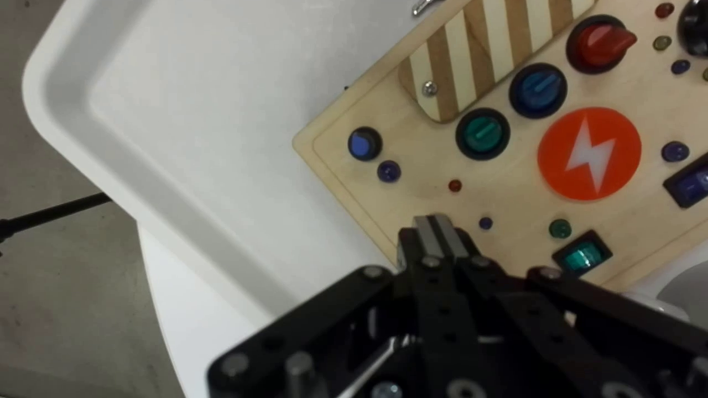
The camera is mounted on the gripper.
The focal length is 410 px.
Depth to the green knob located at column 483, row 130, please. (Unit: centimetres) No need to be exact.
16 cm.

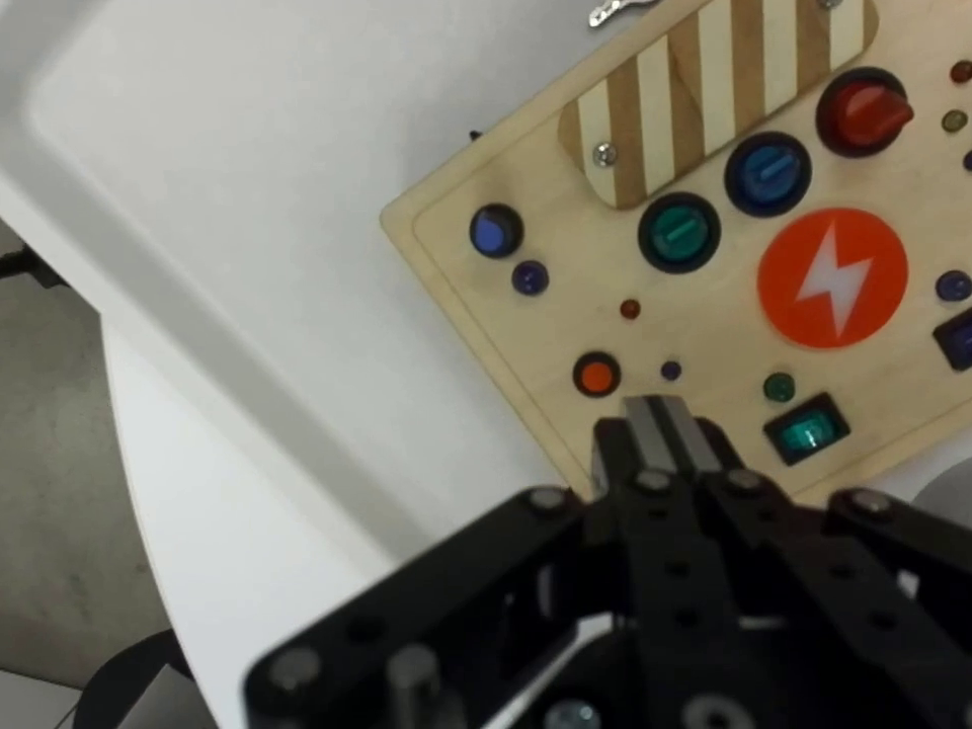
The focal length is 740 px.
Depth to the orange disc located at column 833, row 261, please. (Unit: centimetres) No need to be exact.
20 cm.

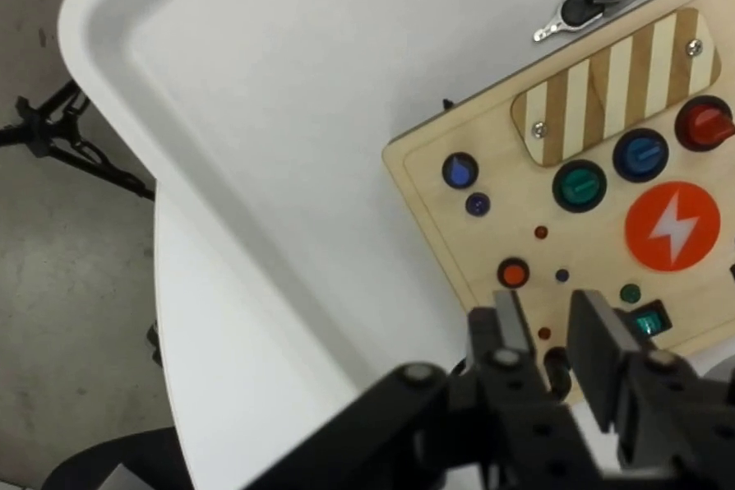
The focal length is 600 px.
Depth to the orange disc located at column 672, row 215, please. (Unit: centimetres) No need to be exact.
25 cm.

